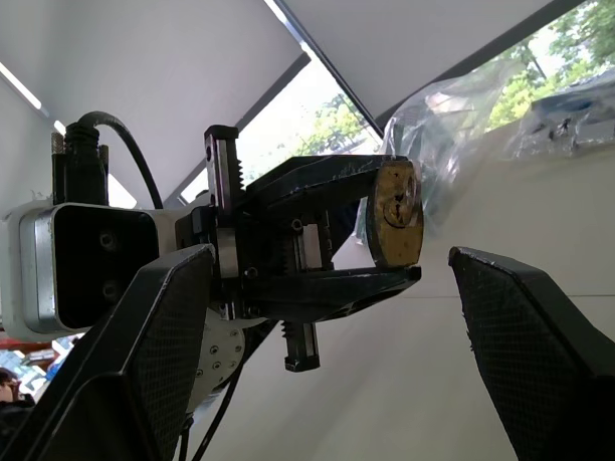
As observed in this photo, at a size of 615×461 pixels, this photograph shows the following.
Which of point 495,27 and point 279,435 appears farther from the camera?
point 495,27

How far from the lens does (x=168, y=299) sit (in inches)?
2.82

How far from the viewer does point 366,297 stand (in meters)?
0.116

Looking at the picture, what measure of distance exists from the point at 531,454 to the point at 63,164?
0.162 metres

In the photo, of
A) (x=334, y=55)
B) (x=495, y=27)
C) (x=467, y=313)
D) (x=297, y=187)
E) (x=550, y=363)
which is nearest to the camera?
(x=550, y=363)

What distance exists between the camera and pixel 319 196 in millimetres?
128

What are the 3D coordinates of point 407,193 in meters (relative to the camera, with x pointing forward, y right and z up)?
(0.109, 0.027, 0.010)

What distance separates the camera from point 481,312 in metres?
0.087

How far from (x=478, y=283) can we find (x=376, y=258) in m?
0.028

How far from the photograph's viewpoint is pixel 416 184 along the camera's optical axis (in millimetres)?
110

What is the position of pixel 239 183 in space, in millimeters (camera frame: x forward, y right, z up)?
(160, -28, 19)

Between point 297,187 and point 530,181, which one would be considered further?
point 530,181

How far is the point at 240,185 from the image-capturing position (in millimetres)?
161

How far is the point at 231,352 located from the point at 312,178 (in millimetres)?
136

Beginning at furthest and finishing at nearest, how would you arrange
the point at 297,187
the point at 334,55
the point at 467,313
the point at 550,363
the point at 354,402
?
the point at 334,55
the point at 354,402
the point at 297,187
the point at 467,313
the point at 550,363

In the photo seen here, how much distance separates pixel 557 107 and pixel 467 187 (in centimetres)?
13.5

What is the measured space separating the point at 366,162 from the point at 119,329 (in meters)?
0.078

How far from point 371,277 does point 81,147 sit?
119 millimetres

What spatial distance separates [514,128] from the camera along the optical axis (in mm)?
527

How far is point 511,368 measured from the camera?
75mm

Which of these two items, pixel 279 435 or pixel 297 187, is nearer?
pixel 297 187

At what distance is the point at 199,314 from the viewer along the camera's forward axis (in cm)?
9.2

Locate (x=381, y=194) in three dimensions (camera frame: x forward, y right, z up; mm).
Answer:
(106, 20, 10)
